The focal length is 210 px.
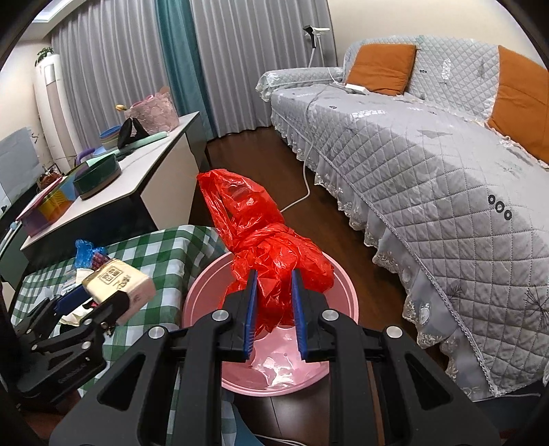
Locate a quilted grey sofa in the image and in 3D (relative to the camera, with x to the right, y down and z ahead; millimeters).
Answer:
[428, 178], at (275, -82, 295)

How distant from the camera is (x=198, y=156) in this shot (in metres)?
0.974

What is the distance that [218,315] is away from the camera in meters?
0.076

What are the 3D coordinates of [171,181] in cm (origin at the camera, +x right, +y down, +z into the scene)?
(-29.1, -12.4, 53.6)

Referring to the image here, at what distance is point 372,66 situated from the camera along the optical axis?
0.898 metres

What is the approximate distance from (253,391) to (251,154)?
59.34 inches

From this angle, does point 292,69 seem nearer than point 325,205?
No

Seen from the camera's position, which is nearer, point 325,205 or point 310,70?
point 325,205

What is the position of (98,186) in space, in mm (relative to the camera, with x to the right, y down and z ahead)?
(-421, -94, 368)

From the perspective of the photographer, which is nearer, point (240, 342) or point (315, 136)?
point (240, 342)

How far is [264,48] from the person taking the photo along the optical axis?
59.83 inches

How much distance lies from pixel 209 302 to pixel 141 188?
256mm

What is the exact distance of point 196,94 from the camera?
161.6 centimetres

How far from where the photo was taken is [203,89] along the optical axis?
5.414 feet

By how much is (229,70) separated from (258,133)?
735mm

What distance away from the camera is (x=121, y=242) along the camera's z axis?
0.360 metres

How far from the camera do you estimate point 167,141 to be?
595mm

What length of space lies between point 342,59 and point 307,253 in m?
2.294
